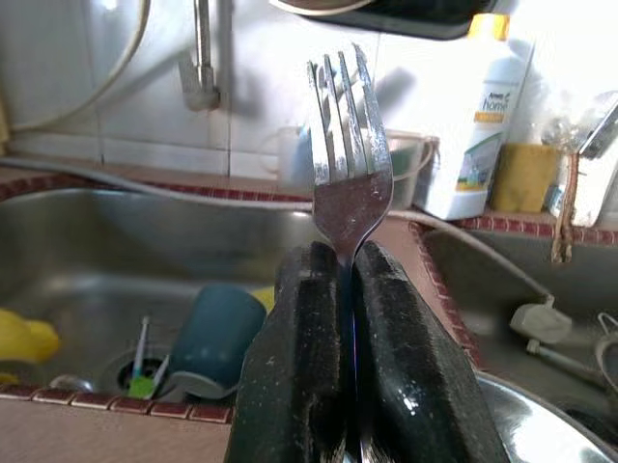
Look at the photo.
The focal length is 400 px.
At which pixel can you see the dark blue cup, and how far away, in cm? <209, 333>, 38cm
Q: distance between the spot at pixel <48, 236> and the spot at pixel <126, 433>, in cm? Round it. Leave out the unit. 40
